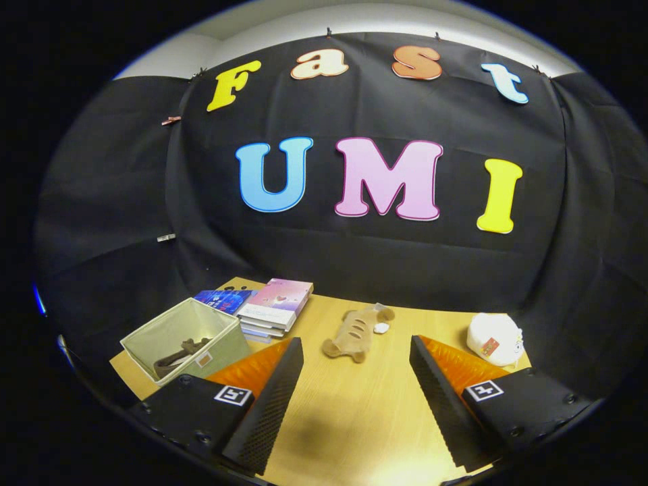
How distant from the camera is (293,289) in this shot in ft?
2.245

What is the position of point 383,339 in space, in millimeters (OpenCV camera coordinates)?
(153, 298, 529)

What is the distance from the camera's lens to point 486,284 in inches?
25.66

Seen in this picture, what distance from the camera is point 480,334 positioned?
367 millimetres

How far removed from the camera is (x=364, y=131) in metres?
0.649

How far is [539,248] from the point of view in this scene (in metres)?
0.539

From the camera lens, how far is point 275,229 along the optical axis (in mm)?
863

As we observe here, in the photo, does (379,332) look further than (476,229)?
No

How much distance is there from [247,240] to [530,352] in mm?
1359

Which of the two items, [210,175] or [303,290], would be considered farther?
[210,175]

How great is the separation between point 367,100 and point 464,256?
722mm

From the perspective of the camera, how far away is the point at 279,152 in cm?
76.2

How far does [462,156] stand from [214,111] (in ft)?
3.640

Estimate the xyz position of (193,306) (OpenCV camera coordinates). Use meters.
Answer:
(-0.361, 0.188, 0.501)

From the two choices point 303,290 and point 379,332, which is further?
point 303,290

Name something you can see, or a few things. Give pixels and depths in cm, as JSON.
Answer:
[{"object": "plush toy", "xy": [355, 331], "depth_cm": 50.7}]

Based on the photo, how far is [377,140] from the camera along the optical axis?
645 millimetres

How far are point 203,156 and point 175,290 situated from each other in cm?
78.7
